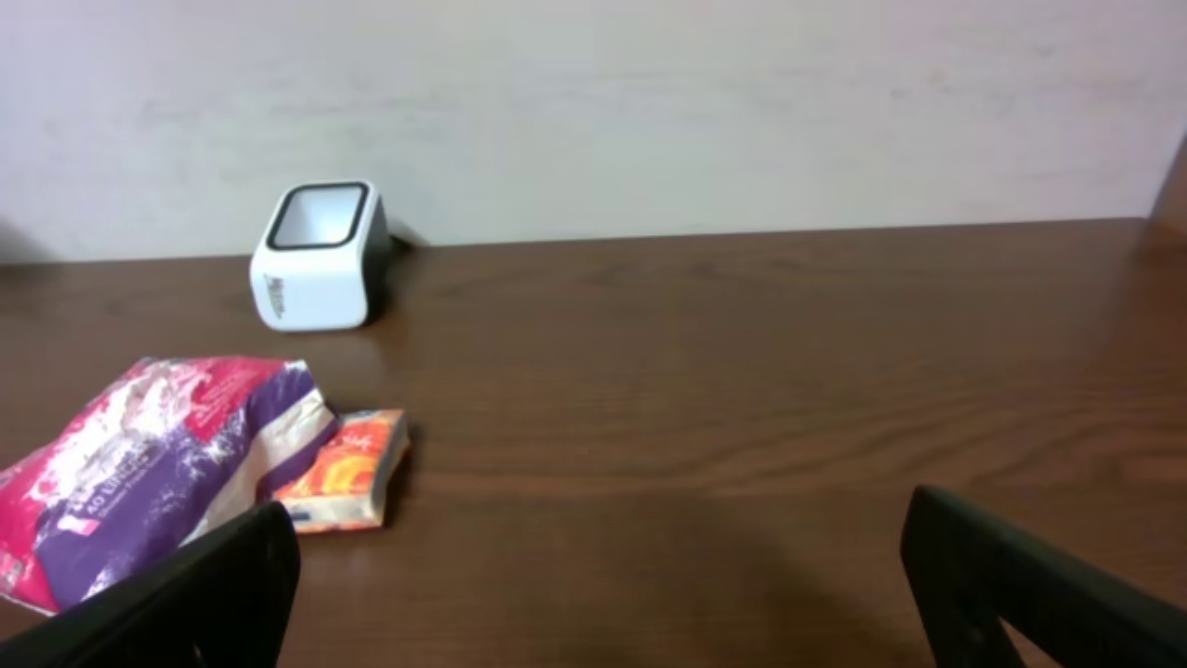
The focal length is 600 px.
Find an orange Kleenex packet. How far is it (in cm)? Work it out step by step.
Position in the image: (336, 498)
Edges: (323, 448), (384, 502)
Span in pixels = √((384 − 323)² + (502 − 448)²) = 81 px
Real span ≈ 4.2 cm
Distance from the camera = focal length × real span ÷ span in pixels = 600 × 4.2 ÷ 81 = 31.1 cm
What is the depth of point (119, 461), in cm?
27.4
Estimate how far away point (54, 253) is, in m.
0.627
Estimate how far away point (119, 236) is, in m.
0.615
